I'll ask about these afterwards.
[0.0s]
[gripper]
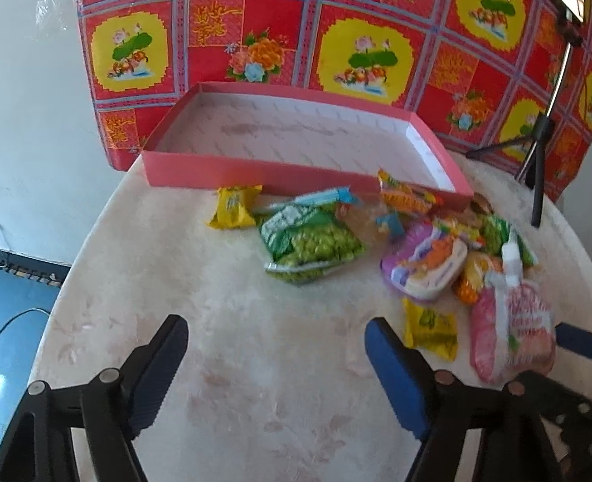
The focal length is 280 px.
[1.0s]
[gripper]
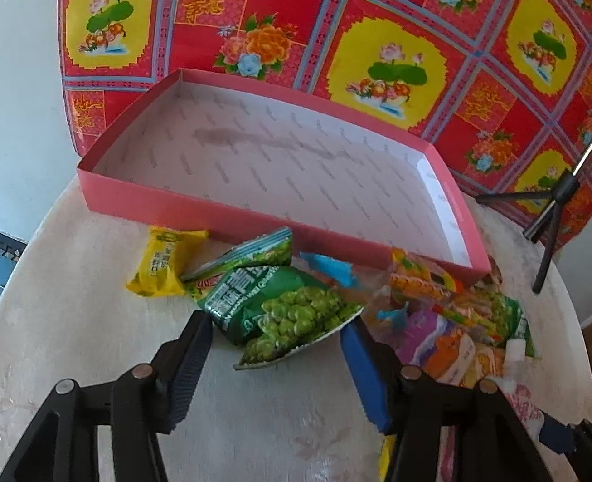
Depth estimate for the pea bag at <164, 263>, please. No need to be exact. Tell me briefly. Maybe 5 inches.
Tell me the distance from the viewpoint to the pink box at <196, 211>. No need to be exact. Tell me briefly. 5 inches or so.
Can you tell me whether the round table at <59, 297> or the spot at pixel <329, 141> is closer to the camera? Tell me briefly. The round table at <59, 297> sits closer.
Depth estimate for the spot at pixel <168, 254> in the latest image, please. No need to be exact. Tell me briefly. Approximately 5 inches.
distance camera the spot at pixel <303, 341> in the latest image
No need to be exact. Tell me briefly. Its depth is about 4 inches.
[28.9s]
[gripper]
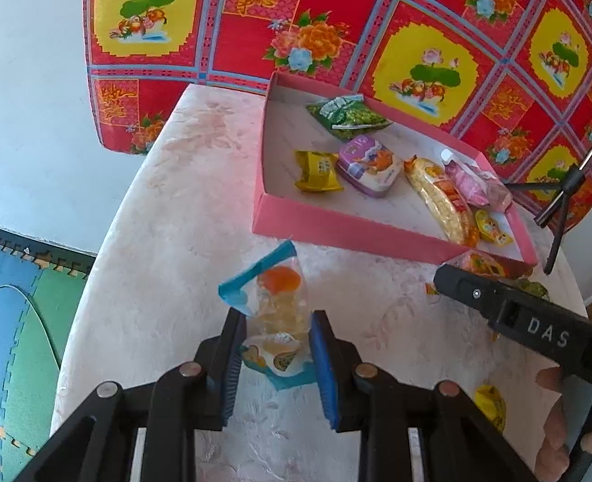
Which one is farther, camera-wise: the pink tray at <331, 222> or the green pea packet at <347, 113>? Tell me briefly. The green pea packet lies farther out.
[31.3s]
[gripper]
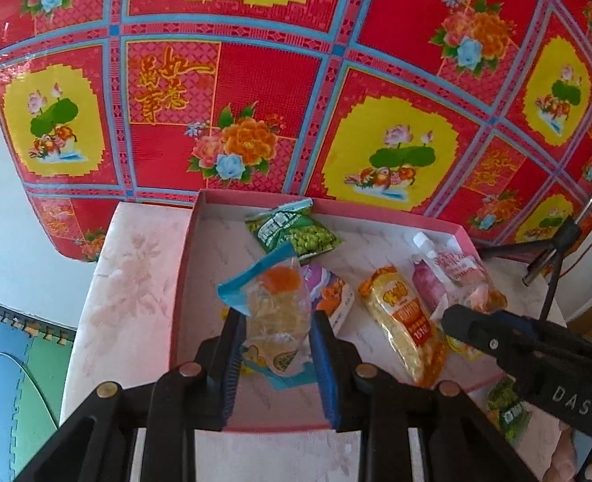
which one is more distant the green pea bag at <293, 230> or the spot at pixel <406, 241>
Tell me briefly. That would be the spot at pixel <406, 241>.
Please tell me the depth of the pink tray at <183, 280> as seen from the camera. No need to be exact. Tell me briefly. The depth is 7 inches.
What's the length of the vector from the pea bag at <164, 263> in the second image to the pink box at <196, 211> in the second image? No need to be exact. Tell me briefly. My estimate is 1 inch.
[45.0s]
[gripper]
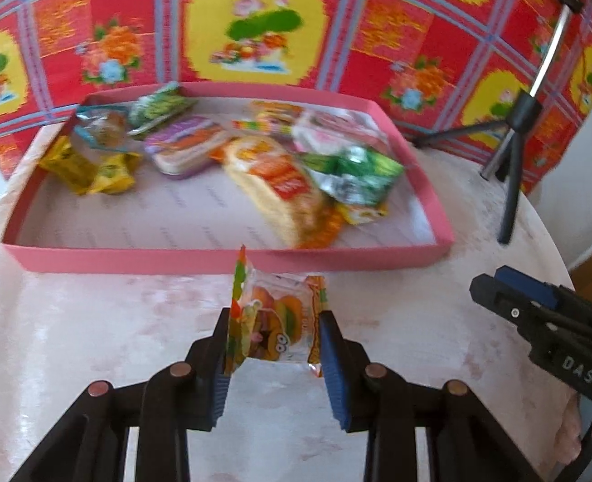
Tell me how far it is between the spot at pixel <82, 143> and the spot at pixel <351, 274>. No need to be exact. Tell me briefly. Looks like 9 inches.
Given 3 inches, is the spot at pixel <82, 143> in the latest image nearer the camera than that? No.
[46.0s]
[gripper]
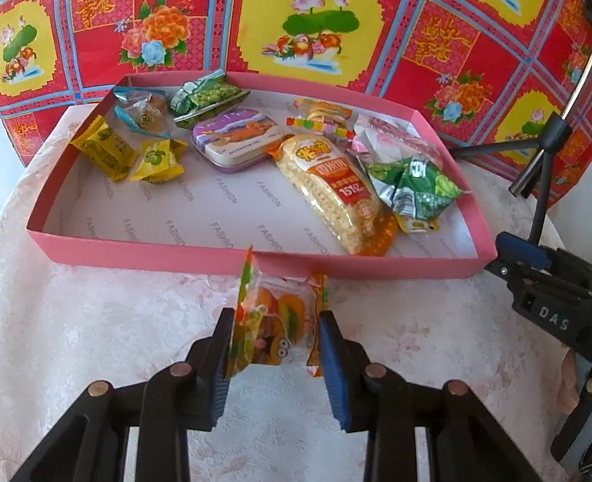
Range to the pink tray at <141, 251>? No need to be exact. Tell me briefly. Looks like 4 inches.
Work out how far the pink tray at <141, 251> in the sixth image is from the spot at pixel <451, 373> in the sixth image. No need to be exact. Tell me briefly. About 7 inches.
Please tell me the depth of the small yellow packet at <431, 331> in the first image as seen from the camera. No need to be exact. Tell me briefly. Roughly 5 inches from the viewpoint.
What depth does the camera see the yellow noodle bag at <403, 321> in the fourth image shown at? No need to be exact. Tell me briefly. About 7 inches.
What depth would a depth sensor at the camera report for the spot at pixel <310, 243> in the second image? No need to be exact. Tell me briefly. Roughly 6 inches.
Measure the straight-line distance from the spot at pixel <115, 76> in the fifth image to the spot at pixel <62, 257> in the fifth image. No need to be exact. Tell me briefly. About 7 inches, straight-line.
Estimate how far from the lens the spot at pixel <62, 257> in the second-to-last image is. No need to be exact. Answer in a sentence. The camera is 4 inches from the spot at pixel <62, 257> in the second-to-last image.
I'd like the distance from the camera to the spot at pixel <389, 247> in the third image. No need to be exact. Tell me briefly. I'd say 7 inches.
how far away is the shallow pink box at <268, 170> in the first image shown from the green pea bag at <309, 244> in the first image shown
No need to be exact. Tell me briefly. Roughly 3 inches.
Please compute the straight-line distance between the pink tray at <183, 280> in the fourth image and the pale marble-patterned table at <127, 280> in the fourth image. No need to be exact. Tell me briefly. That's roughly 2 inches.
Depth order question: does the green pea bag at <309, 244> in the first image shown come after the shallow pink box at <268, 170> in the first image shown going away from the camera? No.
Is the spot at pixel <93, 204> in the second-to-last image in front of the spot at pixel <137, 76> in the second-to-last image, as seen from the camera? Yes.
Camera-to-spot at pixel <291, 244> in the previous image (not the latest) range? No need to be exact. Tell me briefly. Looks like 6 inches.
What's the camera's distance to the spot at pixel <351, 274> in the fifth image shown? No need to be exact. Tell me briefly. I'd say 7 inches.
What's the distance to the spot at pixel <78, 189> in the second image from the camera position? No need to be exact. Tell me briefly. Looks like 5 inches.
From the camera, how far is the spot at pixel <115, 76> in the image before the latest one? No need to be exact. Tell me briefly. It's roughly 7 inches from the lens.
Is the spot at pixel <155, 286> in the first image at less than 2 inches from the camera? No.
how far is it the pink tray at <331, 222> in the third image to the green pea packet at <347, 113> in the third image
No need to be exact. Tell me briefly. About 5 inches, straight-line.
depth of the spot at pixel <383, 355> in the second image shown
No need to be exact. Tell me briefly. Its depth is about 3 inches.
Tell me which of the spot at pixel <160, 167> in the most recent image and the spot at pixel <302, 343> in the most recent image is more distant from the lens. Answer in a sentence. The spot at pixel <160, 167> in the most recent image is more distant.
